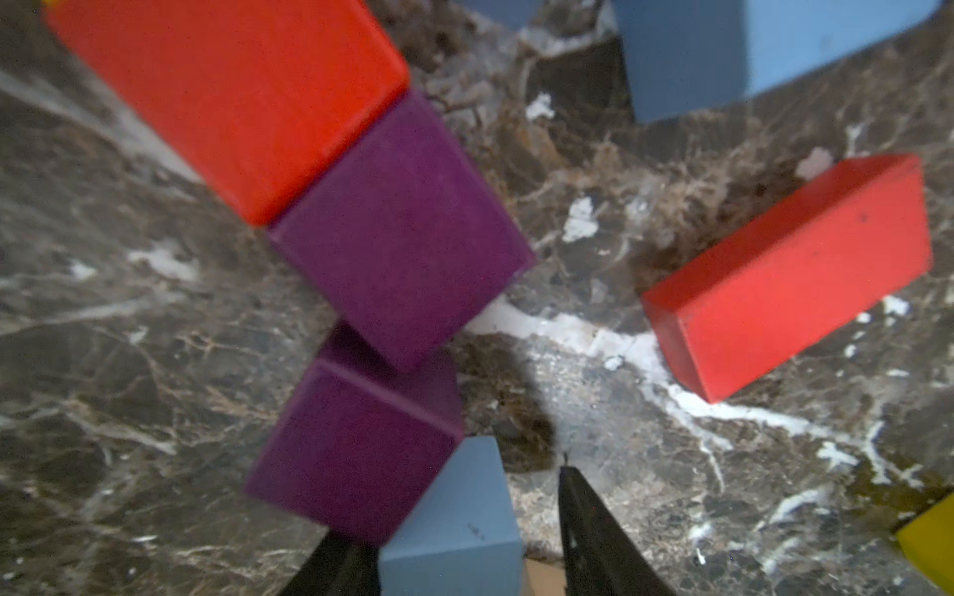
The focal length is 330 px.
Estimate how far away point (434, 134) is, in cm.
4.5
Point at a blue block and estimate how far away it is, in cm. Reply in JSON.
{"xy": [455, 547], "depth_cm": 6.6}
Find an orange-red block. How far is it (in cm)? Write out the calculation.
Location: (836, 247)
Endpoints: (763, 215), (835, 327)
Apparent span = sqrt((835 - 763)**2 + (327 - 215)**2) = 133 px
True span ~ 3.1 cm
Depth = focal length * true span / apparent span = 330 * 3.1 / 133 = 7.7 cm
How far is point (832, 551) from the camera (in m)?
0.136
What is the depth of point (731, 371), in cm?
8.2
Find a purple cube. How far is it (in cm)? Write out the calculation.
Location: (402, 237)
Endpoints: (339, 161), (481, 309)
Apparent span = sqrt((481 - 339)**2 + (309 - 161)**2) = 205 px
True span ~ 2.8 cm
Depth = focal length * true span / apparent span = 330 * 2.8 / 205 = 4.5 cm
